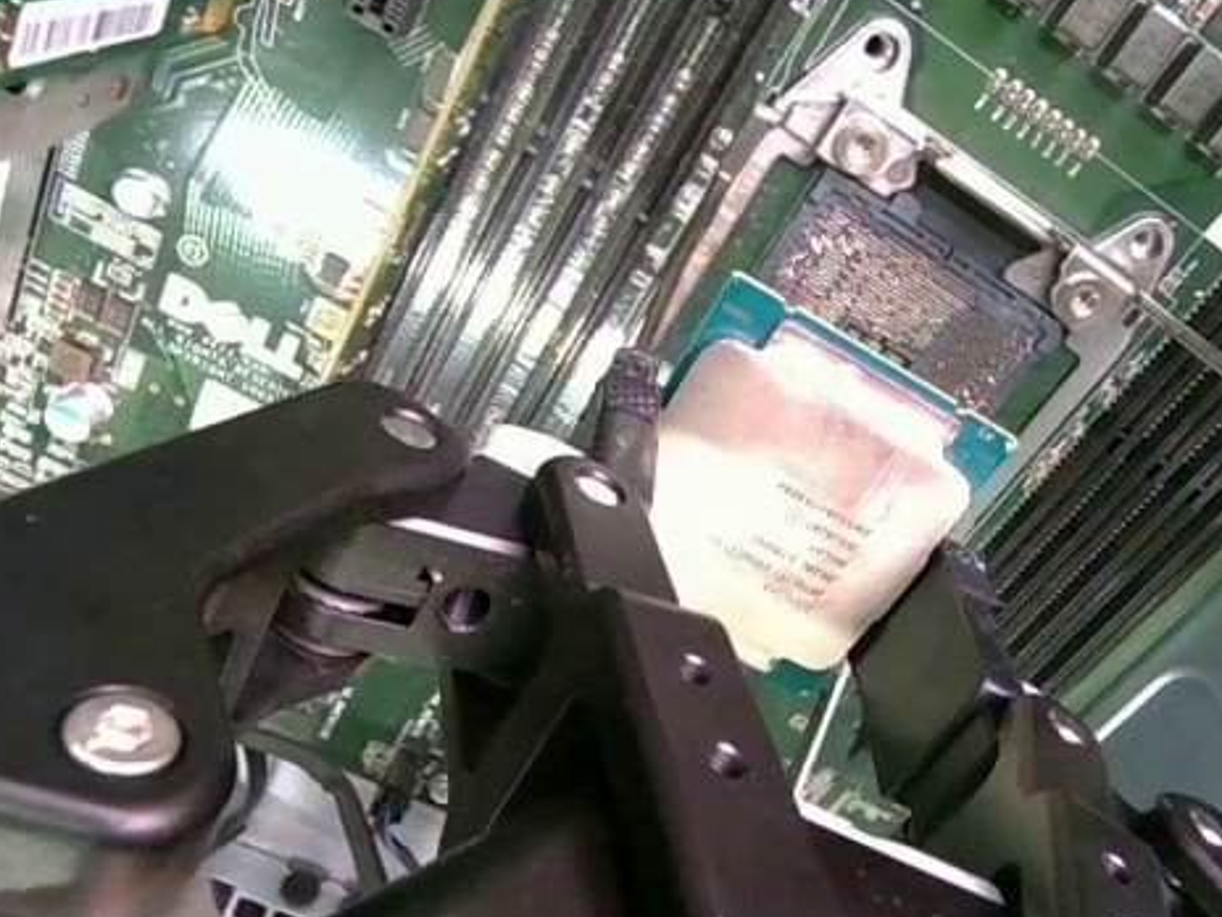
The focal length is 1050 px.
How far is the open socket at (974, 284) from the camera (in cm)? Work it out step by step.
Physical size ≈ 7.6 cm
Opposite edges: (737, 159), (1117, 360)
Apparent size = √((1117 − 737)² + (360 − 159)²) = 430 px
Depth = focal length × physical size / apparent size = 1050 × 7.6 / 430 = 18.6 cm
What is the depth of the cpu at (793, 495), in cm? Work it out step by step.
Physical size ≈ 4.2 cm
Opposite edges: (661, 414), (914, 570)
Apparent size = √((914 − 661)² + (570 − 414)²) = 297 px
Depth = focal length × physical size / apparent size = 1050 × 4.2 / 297 = 14.8 cm
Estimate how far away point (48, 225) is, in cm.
17.8
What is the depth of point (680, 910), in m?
0.07
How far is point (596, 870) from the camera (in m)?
0.07
